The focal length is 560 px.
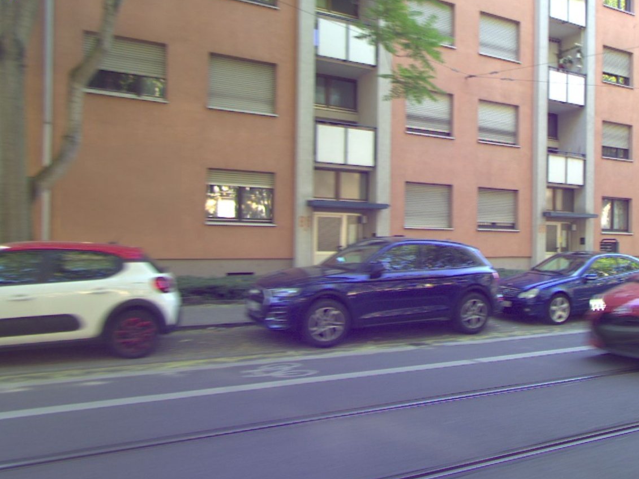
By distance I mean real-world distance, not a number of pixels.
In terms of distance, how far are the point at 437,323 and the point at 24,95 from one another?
10352mm

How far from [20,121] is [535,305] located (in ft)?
33.8

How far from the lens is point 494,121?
18.6 metres

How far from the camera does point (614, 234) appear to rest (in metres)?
20.7

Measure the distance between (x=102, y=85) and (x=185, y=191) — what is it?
9.93ft

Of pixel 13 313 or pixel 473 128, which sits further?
pixel 473 128

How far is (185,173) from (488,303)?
8.54 meters

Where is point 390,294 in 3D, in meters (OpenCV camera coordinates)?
(1.18, 0.87, 9.10)

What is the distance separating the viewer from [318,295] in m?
8.79

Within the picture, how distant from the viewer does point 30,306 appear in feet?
24.8

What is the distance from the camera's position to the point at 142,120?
14.5 metres

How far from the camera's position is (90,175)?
48.1 ft

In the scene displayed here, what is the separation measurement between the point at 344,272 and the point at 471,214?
10557 millimetres

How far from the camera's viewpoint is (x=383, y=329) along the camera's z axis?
9.67 meters

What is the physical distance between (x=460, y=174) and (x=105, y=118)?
10.4 m

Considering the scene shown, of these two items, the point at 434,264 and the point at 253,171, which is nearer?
the point at 434,264

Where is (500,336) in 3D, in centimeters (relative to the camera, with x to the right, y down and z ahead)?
(298, 154, 886)

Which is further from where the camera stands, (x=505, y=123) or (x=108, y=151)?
(x=505, y=123)

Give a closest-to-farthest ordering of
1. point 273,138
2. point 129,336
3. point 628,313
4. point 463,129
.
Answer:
point 628,313
point 129,336
point 273,138
point 463,129

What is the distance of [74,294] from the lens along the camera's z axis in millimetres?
7754

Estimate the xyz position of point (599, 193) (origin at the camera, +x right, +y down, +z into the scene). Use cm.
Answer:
(1110, -178, 2073)

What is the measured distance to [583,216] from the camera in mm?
19747

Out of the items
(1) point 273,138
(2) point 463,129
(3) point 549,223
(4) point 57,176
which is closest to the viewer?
(4) point 57,176
